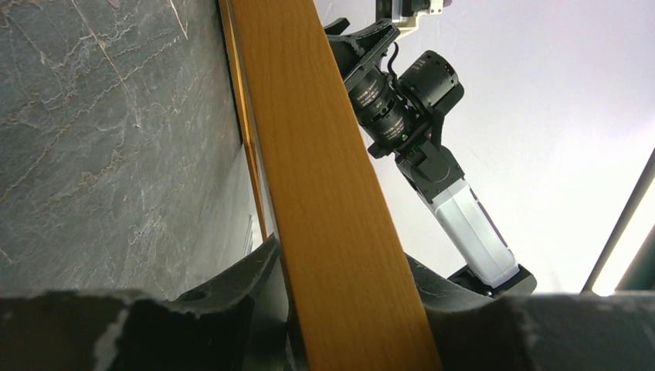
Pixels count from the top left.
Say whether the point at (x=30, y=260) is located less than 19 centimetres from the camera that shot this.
Yes

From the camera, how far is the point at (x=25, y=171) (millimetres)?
99

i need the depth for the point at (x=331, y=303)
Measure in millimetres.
63

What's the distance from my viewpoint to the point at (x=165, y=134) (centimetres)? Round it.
21

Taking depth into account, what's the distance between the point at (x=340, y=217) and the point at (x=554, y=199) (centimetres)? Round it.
89

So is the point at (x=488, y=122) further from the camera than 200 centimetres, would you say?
No

